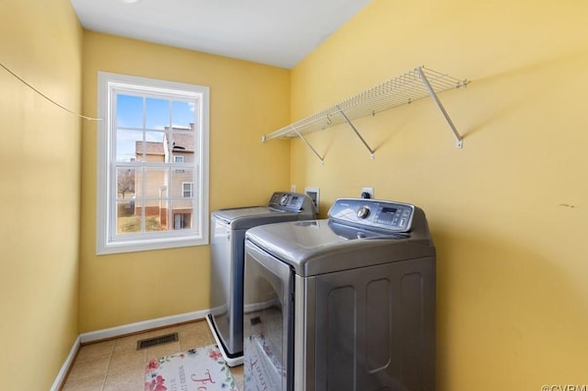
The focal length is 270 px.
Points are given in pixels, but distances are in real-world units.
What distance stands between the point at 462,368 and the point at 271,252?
3.38 ft

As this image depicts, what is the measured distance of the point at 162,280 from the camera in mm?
2456

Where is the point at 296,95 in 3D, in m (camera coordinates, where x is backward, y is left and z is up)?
(-2.80, -0.03, 1.03)

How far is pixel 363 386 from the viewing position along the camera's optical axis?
3.53 ft

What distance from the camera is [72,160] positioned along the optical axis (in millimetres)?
1901

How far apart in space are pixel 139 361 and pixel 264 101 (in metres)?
2.48

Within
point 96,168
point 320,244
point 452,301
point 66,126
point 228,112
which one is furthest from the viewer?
point 228,112

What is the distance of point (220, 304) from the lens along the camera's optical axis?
2238mm

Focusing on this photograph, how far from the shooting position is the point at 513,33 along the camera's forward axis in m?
1.08

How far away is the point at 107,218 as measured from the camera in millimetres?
2293

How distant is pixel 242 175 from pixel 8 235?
5.89 ft

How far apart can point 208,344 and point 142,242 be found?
1.04 meters

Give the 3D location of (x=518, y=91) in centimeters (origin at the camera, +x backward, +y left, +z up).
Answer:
(-106, -86, 40)

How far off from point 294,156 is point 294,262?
6.39 ft

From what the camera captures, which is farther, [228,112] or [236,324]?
[228,112]

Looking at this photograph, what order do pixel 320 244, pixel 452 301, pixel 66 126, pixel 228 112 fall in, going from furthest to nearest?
pixel 228 112 → pixel 66 126 → pixel 452 301 → pixel 320 244

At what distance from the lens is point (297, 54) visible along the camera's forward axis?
257 cm

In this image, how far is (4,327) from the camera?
42.6 inches

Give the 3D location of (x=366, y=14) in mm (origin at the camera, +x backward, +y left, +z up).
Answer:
(-1848, -490, 1229)

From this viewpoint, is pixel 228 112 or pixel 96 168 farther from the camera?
pixel 228 112

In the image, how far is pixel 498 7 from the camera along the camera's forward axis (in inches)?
44.4

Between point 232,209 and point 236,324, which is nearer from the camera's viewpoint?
point 236,324

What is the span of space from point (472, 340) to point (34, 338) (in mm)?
2104
